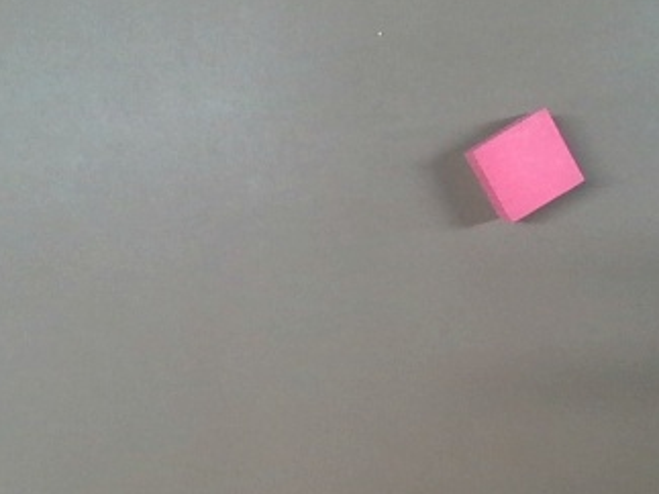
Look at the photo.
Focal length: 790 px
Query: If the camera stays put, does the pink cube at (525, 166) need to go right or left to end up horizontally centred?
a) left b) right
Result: a) left
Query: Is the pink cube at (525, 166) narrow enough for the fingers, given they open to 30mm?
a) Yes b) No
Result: b) No
